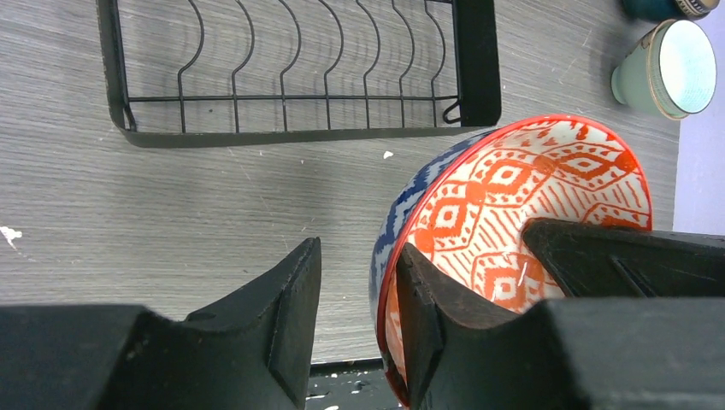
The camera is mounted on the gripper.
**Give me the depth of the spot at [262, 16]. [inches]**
11.5 in

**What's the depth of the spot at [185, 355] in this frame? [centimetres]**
4.4 cm

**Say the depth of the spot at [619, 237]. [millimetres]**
141 mm

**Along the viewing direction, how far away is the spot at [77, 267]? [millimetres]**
245 mm

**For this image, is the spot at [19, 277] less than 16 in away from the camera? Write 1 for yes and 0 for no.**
1

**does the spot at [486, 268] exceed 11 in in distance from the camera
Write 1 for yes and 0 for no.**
0

